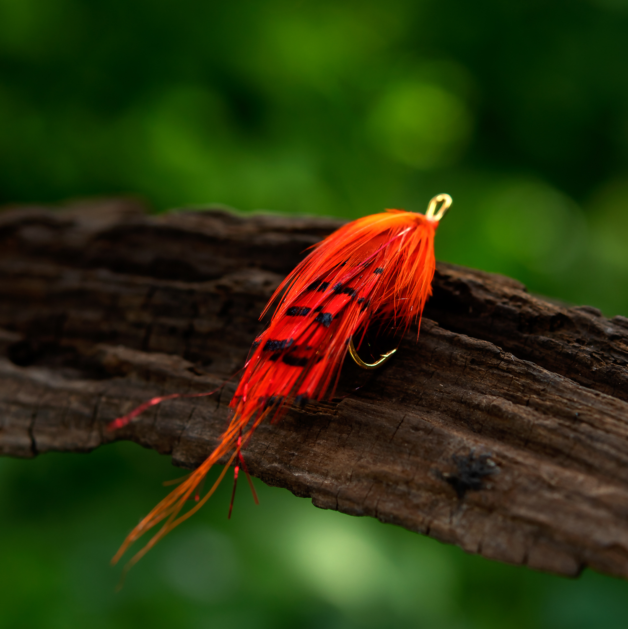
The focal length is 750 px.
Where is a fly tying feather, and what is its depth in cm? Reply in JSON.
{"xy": [313, 335], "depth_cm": 10.8}
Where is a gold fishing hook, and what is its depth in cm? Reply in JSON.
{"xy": [367, 364], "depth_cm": 11.3}
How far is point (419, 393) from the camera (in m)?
0.110
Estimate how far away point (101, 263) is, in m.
0.149
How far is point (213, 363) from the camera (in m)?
0.128
